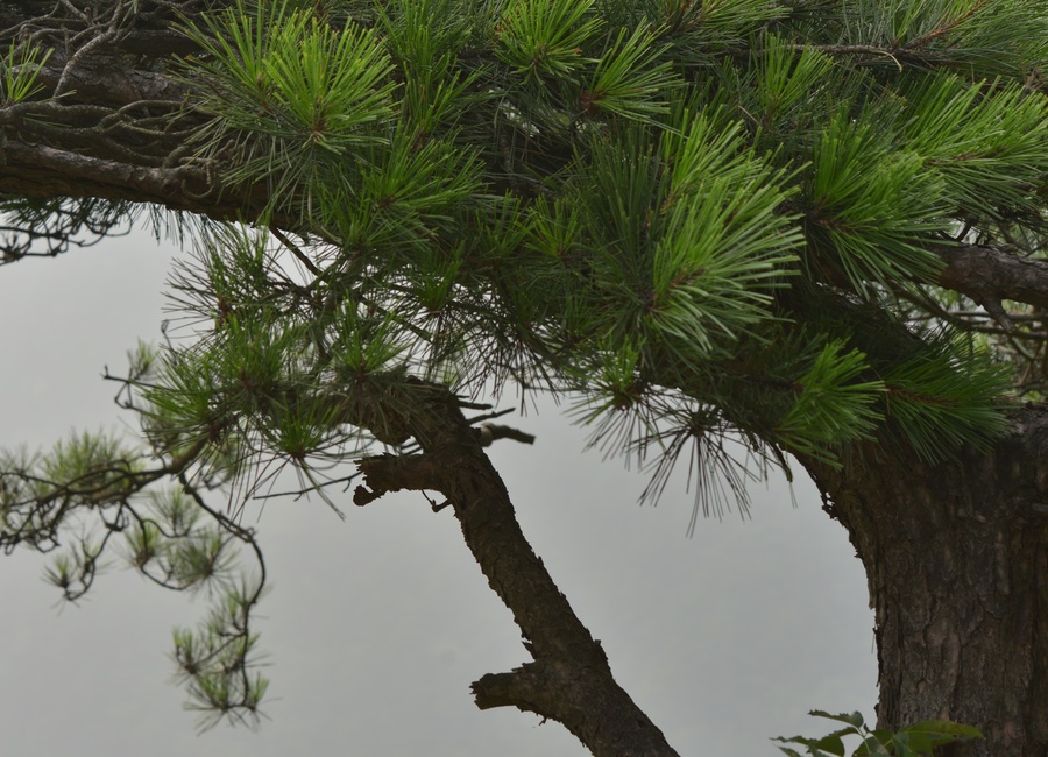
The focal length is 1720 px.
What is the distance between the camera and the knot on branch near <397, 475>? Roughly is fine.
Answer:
1.6 m
